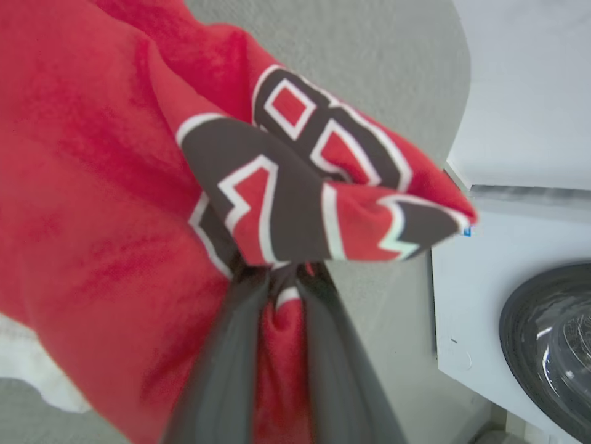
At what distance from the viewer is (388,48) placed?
232 millimetres

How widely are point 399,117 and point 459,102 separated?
0.11 m

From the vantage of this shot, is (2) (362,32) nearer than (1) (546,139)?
Yes

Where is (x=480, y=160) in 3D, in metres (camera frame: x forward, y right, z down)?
(0.802, 0.478, -0.161)

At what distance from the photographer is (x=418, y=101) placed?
268mm

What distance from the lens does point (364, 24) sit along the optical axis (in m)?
0.21

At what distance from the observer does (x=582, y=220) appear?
0.62m

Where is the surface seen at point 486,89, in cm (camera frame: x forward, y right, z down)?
(60.4, 37.4, -26.0)

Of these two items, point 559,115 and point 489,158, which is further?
point 489,158

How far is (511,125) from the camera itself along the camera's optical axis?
0.66 m

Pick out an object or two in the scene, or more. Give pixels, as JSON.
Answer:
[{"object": "dark round door", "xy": [579, 345]}]

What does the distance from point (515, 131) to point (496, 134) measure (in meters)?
0.04

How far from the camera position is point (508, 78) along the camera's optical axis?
1.838ft

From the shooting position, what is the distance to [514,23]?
46.4 cm

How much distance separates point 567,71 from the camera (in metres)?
0.50

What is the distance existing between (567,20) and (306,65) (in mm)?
492

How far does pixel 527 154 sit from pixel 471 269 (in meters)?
0.32
